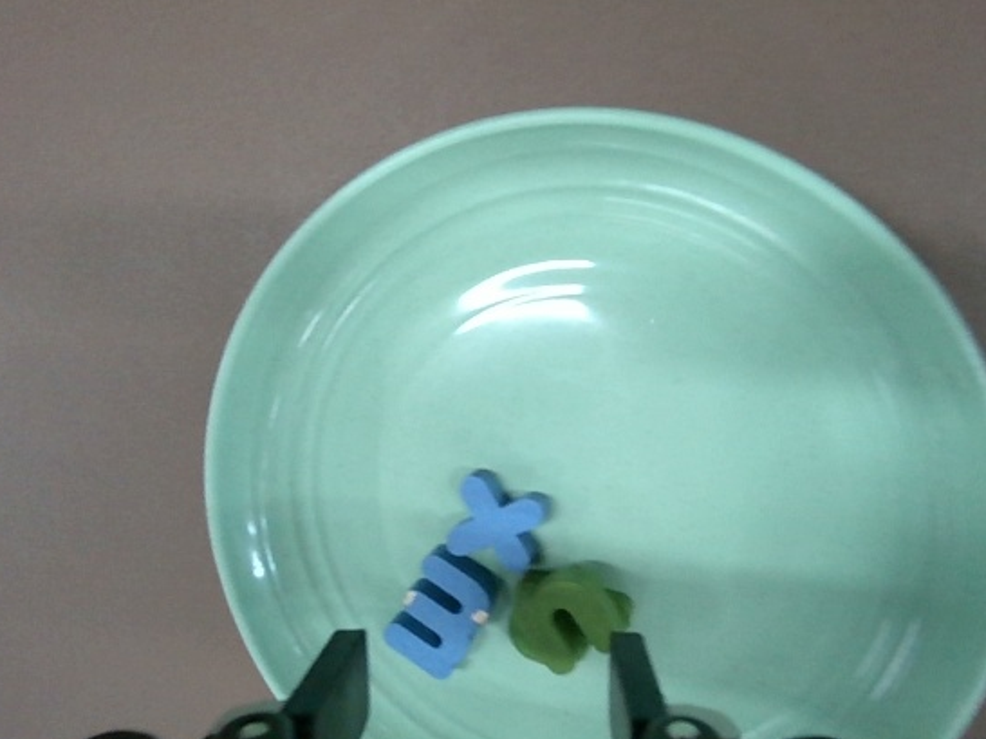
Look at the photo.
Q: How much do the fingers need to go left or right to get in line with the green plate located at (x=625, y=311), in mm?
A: right by 34 millimeters
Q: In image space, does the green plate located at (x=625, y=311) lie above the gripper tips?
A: yes
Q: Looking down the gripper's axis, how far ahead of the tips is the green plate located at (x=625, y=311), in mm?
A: 19 millimeters
